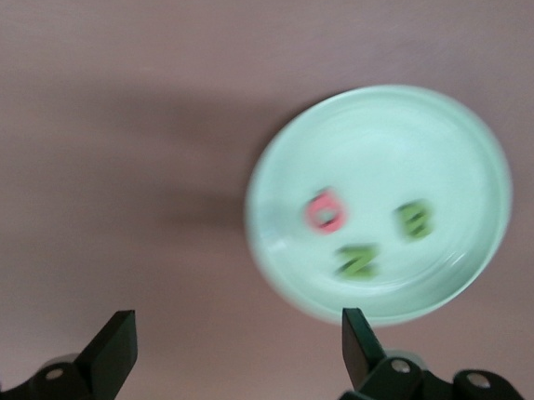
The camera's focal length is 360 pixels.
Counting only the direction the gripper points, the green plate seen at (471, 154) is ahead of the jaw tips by 12.1 cm.
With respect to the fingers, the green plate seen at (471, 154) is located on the right.
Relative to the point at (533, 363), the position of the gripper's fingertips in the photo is higher.
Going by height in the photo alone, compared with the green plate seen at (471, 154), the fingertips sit lower.
